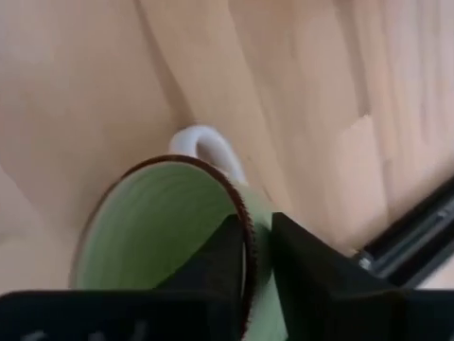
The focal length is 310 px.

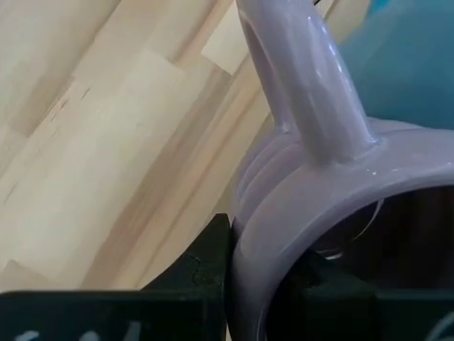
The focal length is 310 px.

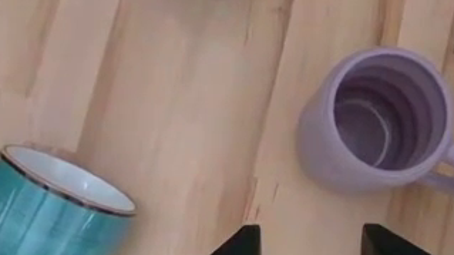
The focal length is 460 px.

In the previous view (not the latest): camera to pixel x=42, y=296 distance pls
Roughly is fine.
Approx. 33 mm
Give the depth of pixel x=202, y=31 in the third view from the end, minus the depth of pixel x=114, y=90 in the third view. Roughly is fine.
-212 mm
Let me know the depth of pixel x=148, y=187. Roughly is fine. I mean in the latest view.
Approx. 369 mm
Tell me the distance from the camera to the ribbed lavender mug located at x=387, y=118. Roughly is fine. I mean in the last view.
Approx. 350 mm
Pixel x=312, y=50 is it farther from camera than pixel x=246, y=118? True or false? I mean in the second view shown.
False
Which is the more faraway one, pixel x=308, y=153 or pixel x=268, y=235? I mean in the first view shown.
Pixel x=308, y=153
